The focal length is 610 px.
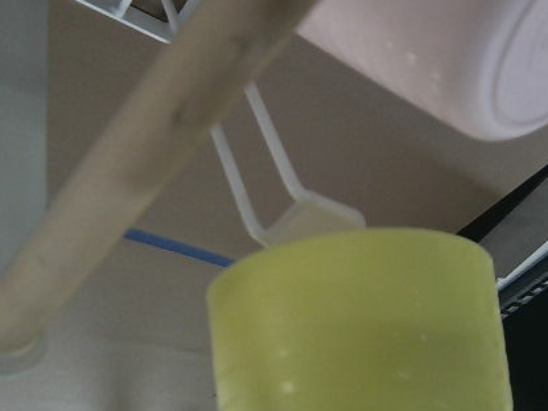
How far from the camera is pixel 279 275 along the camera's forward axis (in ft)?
0.43

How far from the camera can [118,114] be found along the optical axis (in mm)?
101

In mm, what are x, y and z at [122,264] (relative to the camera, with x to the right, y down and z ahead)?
(-98, 39, 406)

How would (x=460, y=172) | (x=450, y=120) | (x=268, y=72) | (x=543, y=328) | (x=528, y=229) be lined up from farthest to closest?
(x=528, y=229)
(x=543, y=328)
(x=460, y=172)
(x=268, y=72)
(x=450, y=120)

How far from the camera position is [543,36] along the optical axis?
0.378 ft

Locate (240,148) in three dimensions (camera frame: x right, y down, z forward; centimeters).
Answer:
(-1.8, -3.2, 34.8)

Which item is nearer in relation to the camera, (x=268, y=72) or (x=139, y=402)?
(x=268, y=72)

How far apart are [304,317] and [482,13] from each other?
0.223 feet

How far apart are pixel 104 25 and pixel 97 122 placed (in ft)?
0.19

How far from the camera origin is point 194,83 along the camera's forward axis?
9.1cm

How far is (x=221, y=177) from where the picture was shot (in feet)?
1.19

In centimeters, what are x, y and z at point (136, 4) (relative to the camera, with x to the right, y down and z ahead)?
(-5.9, -8.7, 27.0)

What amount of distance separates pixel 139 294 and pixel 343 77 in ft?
0.71

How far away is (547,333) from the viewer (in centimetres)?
49.2

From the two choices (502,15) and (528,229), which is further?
(528,229)

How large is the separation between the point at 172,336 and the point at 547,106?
40.2cm

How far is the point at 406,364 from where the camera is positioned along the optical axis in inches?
4.77

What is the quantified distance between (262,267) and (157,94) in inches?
2.06

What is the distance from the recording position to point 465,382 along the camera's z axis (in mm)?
126

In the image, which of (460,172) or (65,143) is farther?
(460,172)

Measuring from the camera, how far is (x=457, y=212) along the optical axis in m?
0.44

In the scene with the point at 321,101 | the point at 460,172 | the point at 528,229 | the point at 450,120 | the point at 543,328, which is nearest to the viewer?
the point at 450,120

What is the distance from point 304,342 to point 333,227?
0.04 metres
